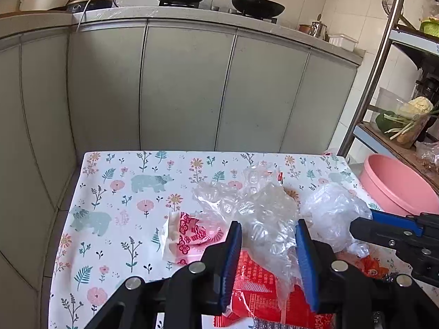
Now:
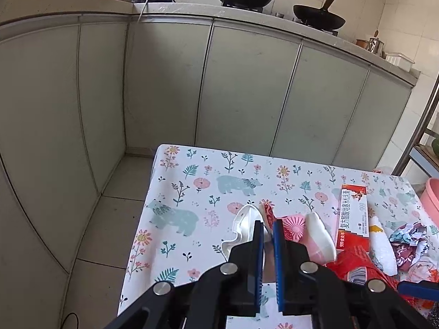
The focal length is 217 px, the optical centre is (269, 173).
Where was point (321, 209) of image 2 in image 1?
[233, 198]
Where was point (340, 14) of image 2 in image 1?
[278, 1]
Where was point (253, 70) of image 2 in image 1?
[189, 66]
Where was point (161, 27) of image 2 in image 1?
[98, 34]
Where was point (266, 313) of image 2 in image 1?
hidden
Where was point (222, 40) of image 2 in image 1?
[157, 40]
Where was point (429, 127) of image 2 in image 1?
[372, 103]
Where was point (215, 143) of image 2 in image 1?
[158, 144]
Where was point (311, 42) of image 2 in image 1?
[246, 31]
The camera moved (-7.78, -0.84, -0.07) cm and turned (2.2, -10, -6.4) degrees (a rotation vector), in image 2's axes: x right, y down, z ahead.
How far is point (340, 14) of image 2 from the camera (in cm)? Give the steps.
Same point in image 1: (278, 1)
Lens distortion: too large to triangulate
Depth ≈ 119.8 cm
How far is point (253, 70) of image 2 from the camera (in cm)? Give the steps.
Same point in image 1: (189, 66)
Lens distortion: too large to triangulate
Depth ≈ 86.4 cm
